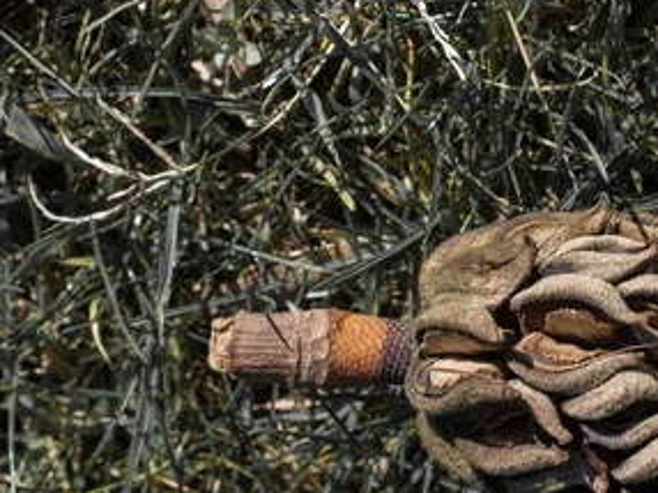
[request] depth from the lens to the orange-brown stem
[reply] 14.2 inches
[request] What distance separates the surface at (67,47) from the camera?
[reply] 16.7 inches
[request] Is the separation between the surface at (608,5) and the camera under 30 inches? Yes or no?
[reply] Yes
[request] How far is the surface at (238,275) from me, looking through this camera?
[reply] 16.7 inches
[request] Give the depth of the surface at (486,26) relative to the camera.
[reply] 15.7 inches
